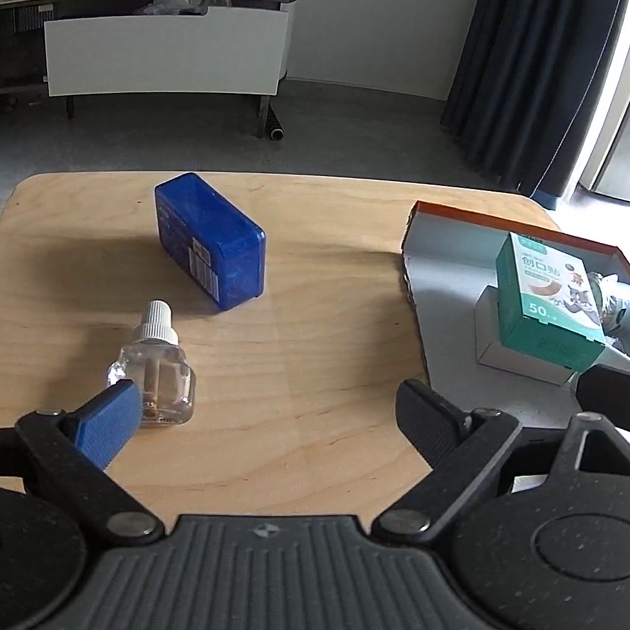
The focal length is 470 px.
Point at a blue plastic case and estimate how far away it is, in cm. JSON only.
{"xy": [204, 233], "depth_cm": 28.0}
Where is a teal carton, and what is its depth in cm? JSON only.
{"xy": [549, 317], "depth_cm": 25.4}
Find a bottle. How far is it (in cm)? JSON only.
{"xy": [153, 359], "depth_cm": 24.4}
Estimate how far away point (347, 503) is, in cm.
22.0
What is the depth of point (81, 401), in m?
0.244
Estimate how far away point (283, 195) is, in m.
0.425
